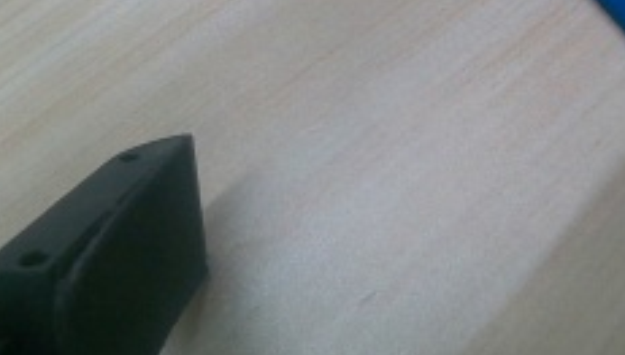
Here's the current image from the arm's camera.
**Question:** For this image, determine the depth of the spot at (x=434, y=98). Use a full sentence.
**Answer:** The camera sees the spot at (x=434, y=98) at a depth of 11.4 centimetres.

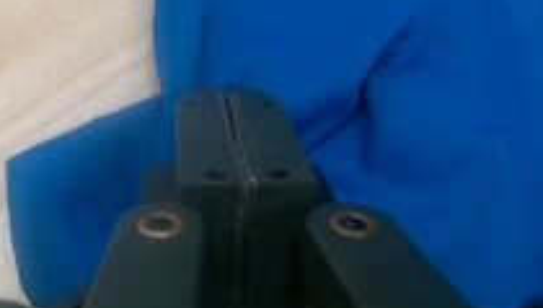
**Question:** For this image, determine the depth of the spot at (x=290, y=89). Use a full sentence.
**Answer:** The camera sees the spot at (x=290, y=89) at a depth of 11.3 centimetres.

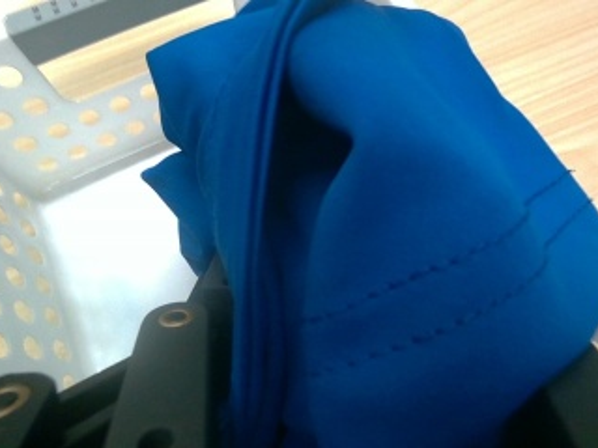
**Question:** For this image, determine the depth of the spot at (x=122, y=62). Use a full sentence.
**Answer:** The camera sees the spot at (x=122, y=62) at a depth of 22.8 centimetres.

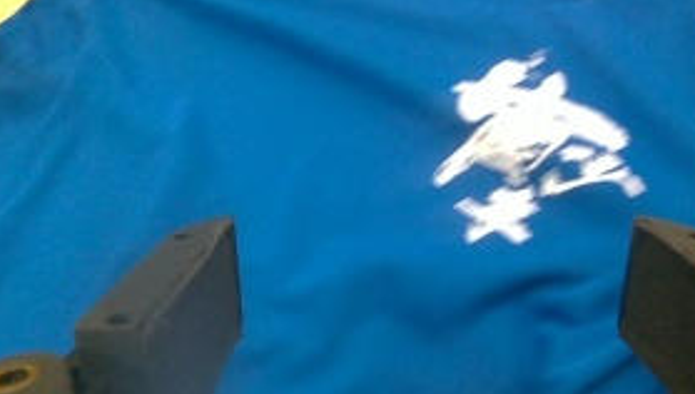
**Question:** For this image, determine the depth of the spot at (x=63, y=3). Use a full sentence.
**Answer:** The camera sees the spot at (x=63, y=3) at a depth of 28.8 centimetres.

